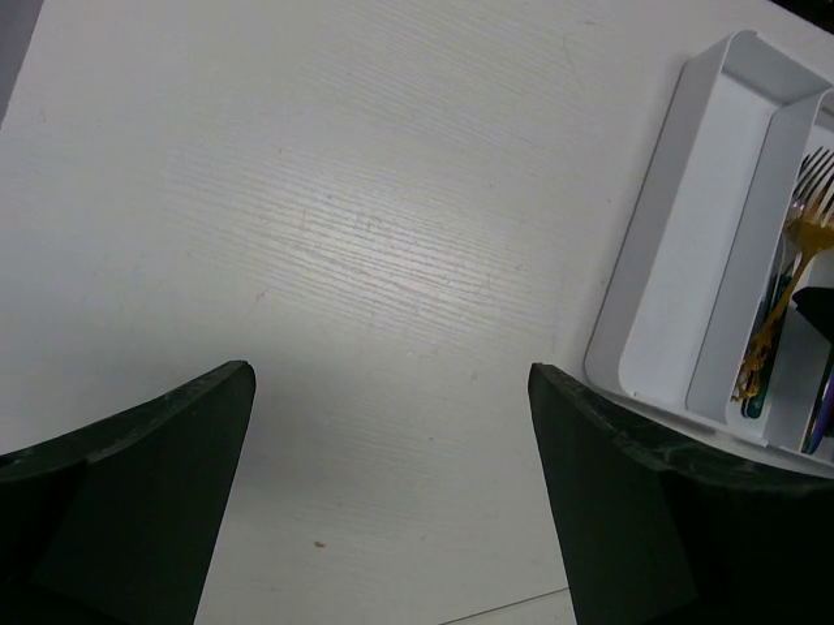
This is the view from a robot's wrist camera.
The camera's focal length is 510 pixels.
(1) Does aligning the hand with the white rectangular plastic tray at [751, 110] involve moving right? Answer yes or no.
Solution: Yes.
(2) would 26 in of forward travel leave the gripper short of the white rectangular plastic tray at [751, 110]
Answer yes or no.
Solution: No.
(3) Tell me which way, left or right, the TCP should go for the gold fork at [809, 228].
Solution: Easy: right.
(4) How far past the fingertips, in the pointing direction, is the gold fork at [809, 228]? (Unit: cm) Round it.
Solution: 22 cm along the approach axis.
